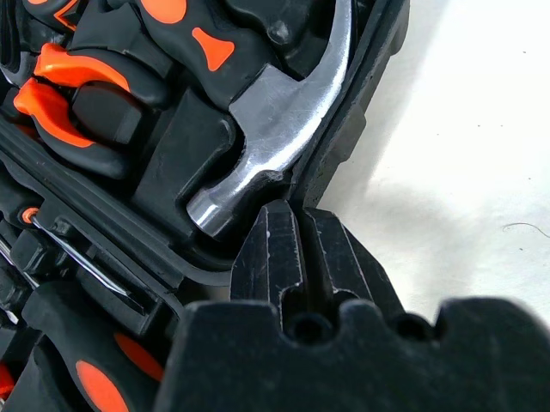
- If I'm looking through this camera, how far away is the hammer at column 275, row 129? (in cm) Digits only.
= 11.5
- Work out how far the spot at pixel column 257, row 171 is from the camera's viewpoint. (in cm) Digits only.
= 11.8
- closer one? the spot at pixel column 534, row 43 / the spot at pixel column 96, row 257
= spot at pixel column 534, row 43
- depth from camera for the spot at pixel column 459, row 221
(in cm) Digits only.
= 12.5
